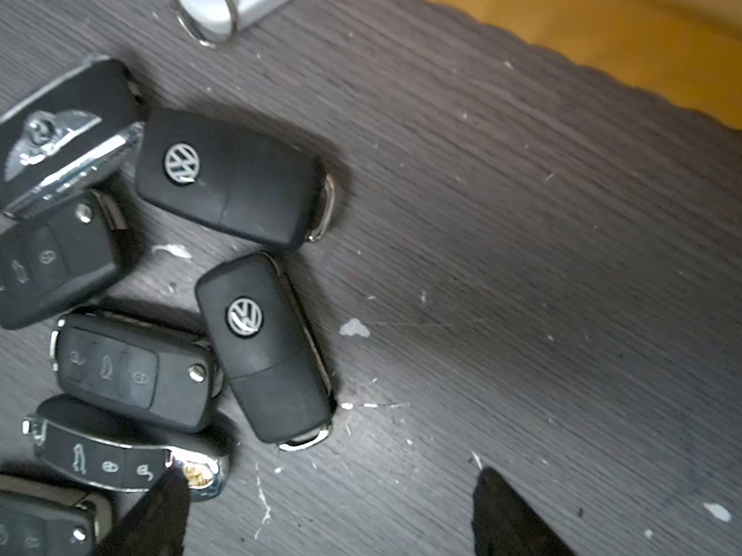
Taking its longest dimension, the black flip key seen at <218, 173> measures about 0.065 m.
